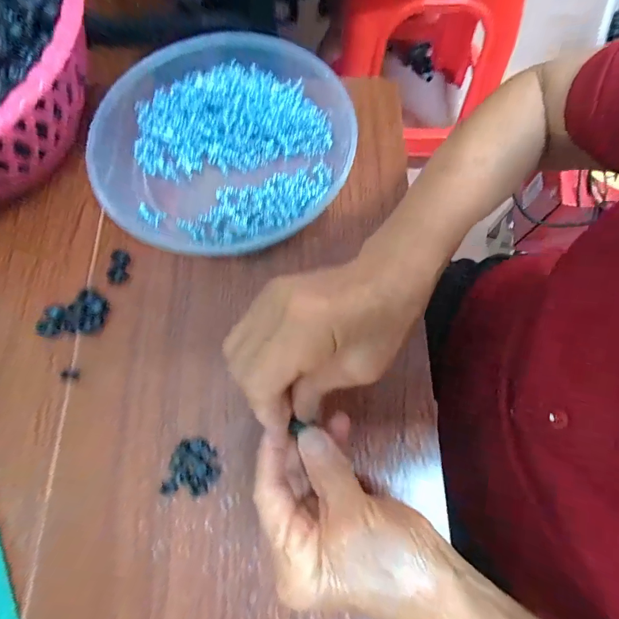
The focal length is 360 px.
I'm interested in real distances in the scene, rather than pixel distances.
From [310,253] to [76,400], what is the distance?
0.224 meters

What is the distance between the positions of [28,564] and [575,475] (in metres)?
0.368

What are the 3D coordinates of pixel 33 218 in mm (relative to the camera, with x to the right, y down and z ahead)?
(-261, -87, 348)

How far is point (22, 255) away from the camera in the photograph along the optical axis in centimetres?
34.0

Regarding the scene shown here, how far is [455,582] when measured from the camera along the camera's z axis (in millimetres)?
173

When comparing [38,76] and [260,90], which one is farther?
[260,90]

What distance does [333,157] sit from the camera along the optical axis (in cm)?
33.8

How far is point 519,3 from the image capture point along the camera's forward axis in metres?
0.623

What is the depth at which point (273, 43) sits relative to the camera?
13.29 inches

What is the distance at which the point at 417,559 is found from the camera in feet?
0.561

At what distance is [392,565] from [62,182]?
16.22 inches

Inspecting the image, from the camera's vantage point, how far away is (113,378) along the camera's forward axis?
0.293 m

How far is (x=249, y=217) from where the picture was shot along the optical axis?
0.316 meters

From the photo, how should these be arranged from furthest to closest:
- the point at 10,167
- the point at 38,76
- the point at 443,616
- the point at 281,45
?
the point at 281,45 → the point at 10,167 → the point at 38,76 → the point at 443,616

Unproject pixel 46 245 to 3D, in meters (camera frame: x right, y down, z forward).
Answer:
(-0.249, -0.061, 0.348)

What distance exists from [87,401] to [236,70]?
0.325 metres

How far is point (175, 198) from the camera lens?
0.347 meters

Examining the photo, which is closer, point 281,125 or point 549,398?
point 549,398

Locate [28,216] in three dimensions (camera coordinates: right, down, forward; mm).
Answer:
(-264, -88, 346)

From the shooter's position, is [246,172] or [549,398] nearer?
[549,398]

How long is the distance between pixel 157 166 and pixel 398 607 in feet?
1.237

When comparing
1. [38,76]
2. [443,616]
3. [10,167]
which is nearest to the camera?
[443,616]

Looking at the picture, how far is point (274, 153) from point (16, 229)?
0.250 metres
